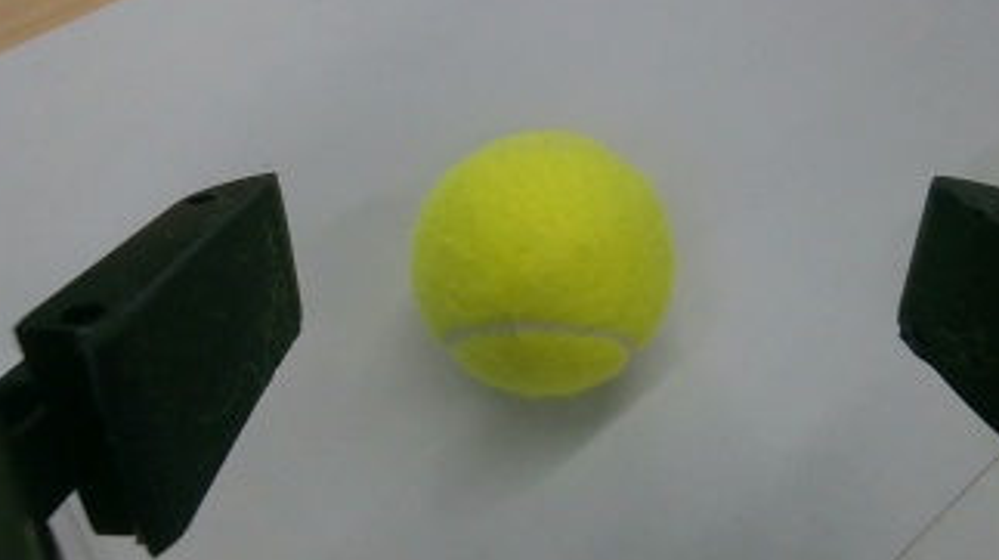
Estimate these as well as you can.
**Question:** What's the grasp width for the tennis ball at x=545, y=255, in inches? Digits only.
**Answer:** 2.4

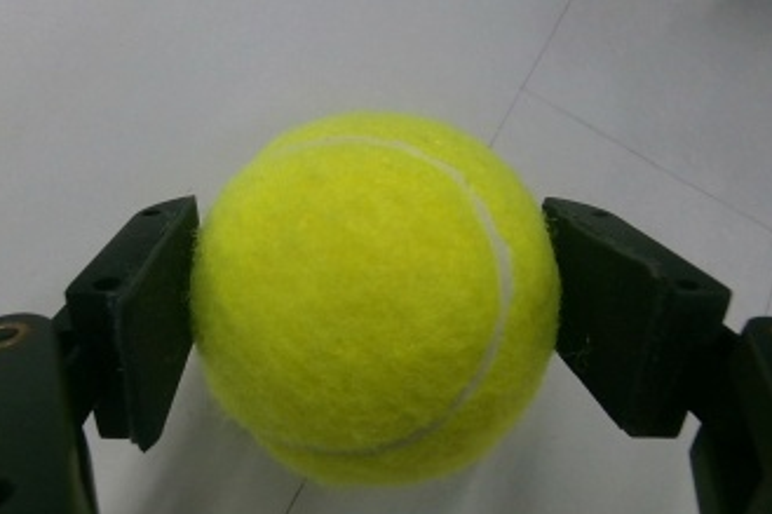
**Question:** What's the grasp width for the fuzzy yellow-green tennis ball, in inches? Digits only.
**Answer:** 2.6

